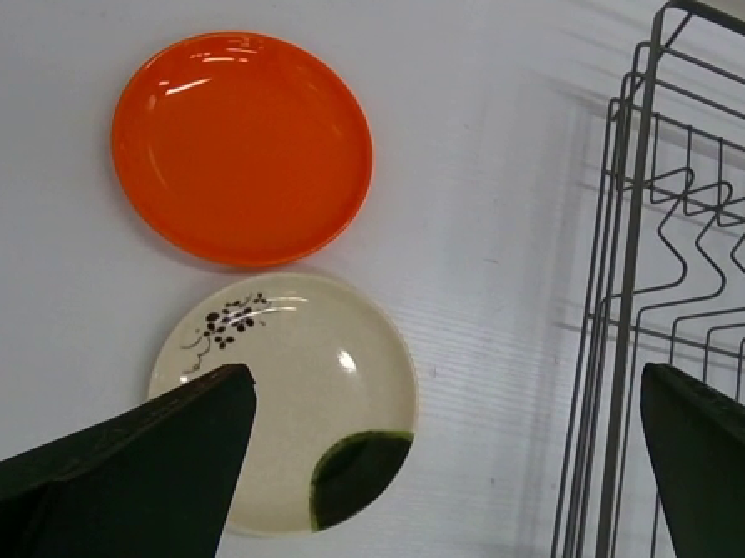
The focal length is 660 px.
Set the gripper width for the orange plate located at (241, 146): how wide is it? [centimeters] Around 15.1 cm, I'd say.
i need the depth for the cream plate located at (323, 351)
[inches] The cream plate located at (323, 351) sits about 15.7 in away.
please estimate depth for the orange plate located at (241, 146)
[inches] The depth is 16.0 in.
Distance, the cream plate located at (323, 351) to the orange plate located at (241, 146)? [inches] Somewhere around 5.4 in.
